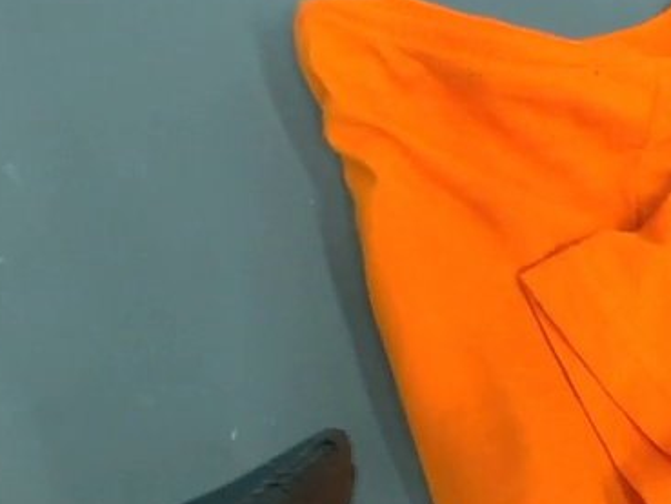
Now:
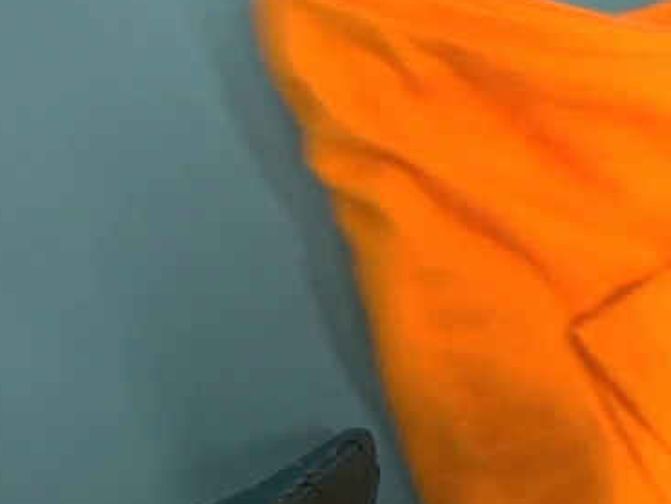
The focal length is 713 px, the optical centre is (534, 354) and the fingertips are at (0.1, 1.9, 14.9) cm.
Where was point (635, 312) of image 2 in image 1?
[570, 264]
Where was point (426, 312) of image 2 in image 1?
[405, 250]
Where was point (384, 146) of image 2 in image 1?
[377, 125]
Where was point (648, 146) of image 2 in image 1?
[586, 136]
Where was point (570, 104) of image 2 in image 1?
[521, 101]
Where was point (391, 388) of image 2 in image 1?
[378, 308]
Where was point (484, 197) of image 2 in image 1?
[453, 168]
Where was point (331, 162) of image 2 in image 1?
[341, 135]
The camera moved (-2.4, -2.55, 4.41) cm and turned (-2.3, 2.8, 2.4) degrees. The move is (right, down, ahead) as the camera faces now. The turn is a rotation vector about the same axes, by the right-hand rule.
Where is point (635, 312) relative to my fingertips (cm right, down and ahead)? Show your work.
Match in image 1: (570, 264)
Lens distortion: small
Without the rotation = (570, 264) rotated by (2.3, -2.8, -2.4) degrees = (531, 234)
Shift in x = 531 - 635 = -104 px
Pixels from centre = 531 - 534 = -3 px
Depth = (focal length · move right - pixels from centre · move ahead) / shift = (713 · (-2.4) - (-3) · 4.41) / (-104) = (-1711.2 - (-13.23)) / (-104) = -1697.97 / (-104) = 16.3 cm
Right of the camera = (x - centre x) · depth / focal length = (635 - 534) · 16.3 / 713 = 2.3 cm
Down from the camera = (y - centre y) · depth / focal length = (312 - 354) · 16.3 / 713 = -1.0 cm
From the fingertips = (right, down, depth) - fingertips = (2.3, -1.0, 16.3) - (0.1, 1.9, 14.9) = (2.2, -2.9, 1.4) cm
Between the fingers? no
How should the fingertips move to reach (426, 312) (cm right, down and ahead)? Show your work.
Match in image 1: (405, 250)
Lens distortion: small
Without the rotation = (405, 250) rotated by (2.3, -2.8, -2.4) degrees = (363, 226)
Shift in y = 226 - 312 = -86 px
Pixels from centre = 226 - 354 = -128 px
Depth = (focal length · move down - pixels from centre · move ahead) / shift = (713 · (-2.55) - (-128) · 4.41) / (-86) = (-1818.15 - (-564.48)) / (-86) = -1253.67 / (-86) = 14.6 cm
Right of the camera = (x - centre x) · depth / focal length = (426 - 534) · 14.6 / 713 = -2.2 cm
Down from the camera = (y - centre y) · depth / focal length = (312 - 354) · 14.6 / 713 = -0.9 cm
From the fingertips = (right, down, depth) - fingertips = (-2.2, -0.9, 14.6) - (0.1, 1.9, 14.9) = (-2.3, -2.8, -0.3) cm
Between the fingers? no
